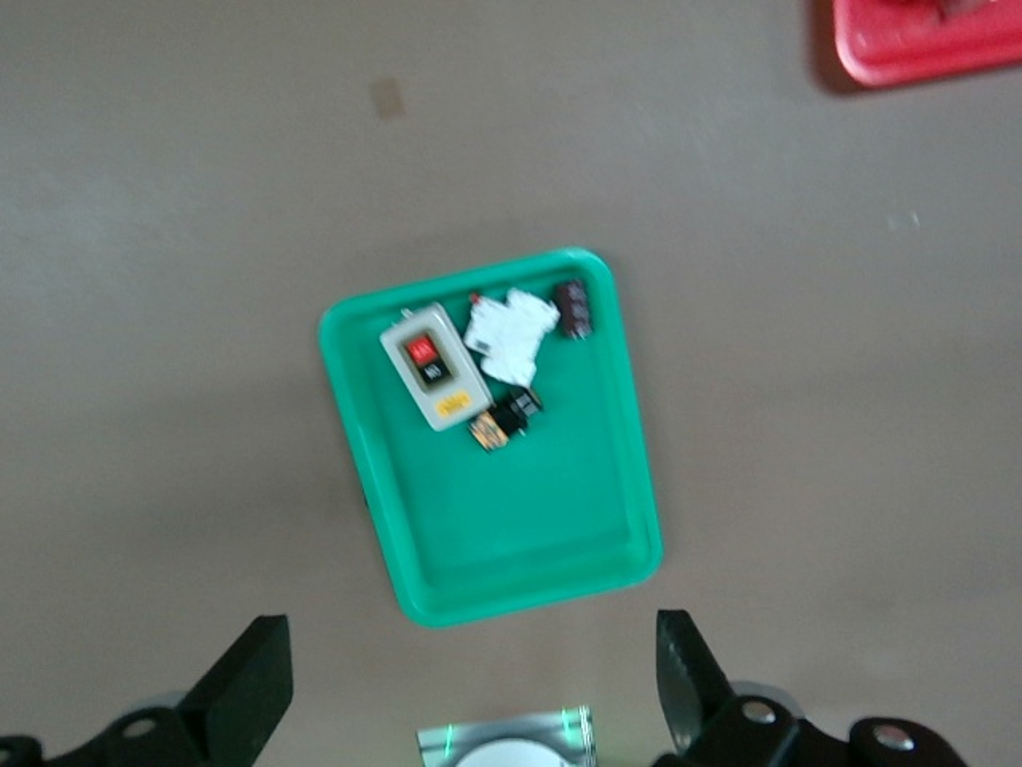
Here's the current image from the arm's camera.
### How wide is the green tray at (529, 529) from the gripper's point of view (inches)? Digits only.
10.5

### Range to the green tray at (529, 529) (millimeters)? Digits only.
621

